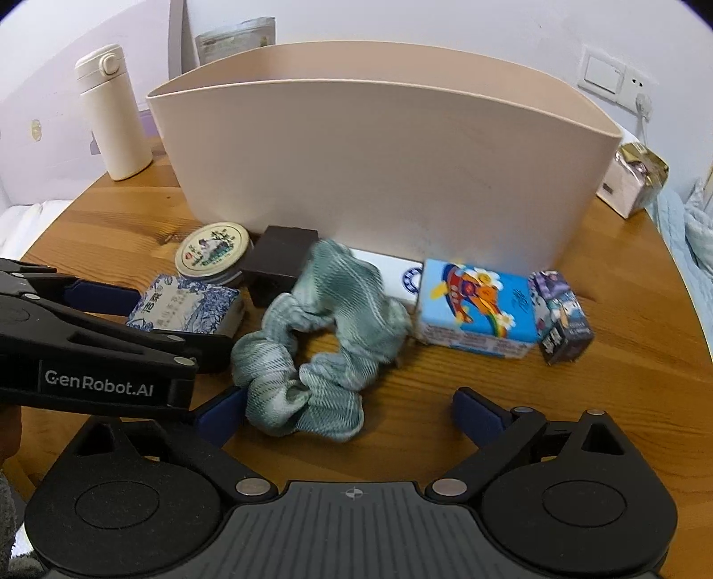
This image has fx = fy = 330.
What gripper opening do I need for the soft cloth scrunchie (centimetres)?

8.3cm.

which of the blue tissue pack seen at column 471, row 308 and the soft cloth scrunchie does the camera see from farther away

The blue tissue pack.

the depth at the beige bin (centimetres)?

13.9cm.

